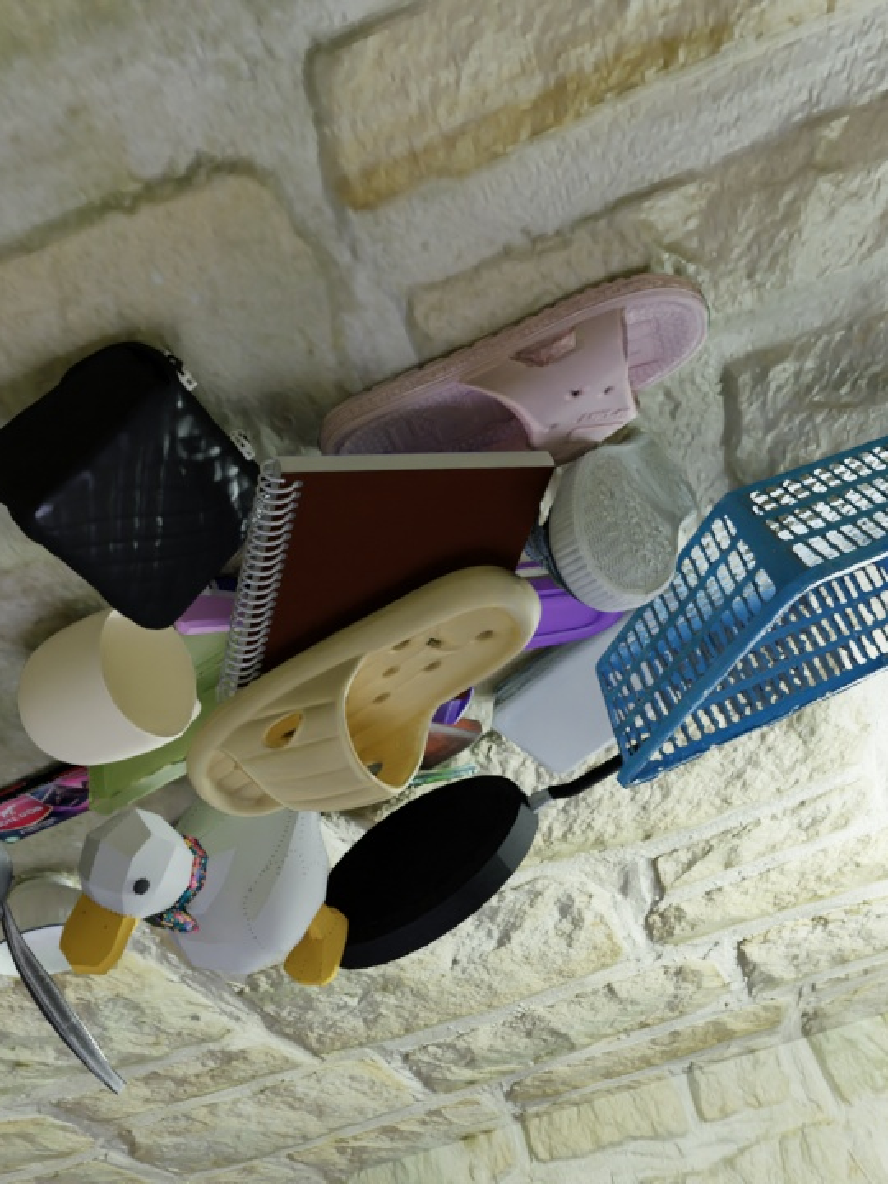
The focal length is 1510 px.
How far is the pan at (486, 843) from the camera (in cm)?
128.8
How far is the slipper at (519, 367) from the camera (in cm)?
88.7
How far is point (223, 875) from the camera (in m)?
1.29
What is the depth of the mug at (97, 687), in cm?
103.0
